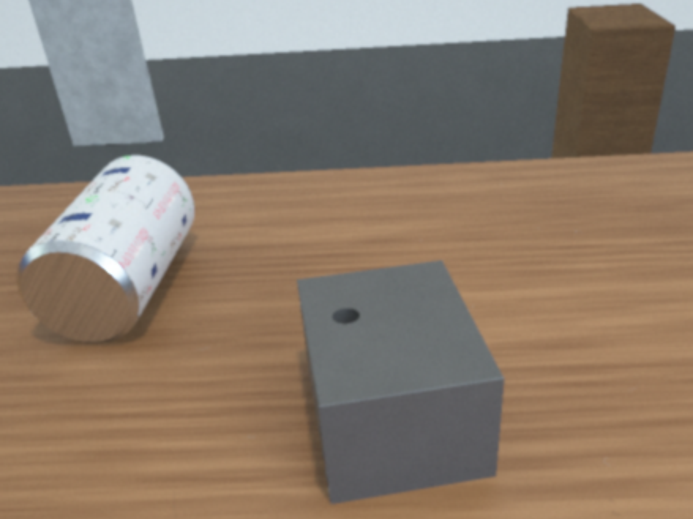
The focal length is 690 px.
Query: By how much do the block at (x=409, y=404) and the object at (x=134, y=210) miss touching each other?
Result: ~95 mm.
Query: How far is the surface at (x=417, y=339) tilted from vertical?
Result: ~90°.
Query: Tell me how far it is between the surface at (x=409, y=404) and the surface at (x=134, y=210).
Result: ~222 mm.
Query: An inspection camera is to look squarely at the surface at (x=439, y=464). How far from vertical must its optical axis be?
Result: ~90°.
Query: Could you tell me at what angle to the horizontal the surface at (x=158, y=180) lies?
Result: ~41°.
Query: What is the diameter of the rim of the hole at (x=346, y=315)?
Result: ~12 mm.
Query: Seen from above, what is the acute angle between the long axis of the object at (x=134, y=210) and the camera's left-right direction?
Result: ~85°.
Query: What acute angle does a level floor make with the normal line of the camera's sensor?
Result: ~30°.
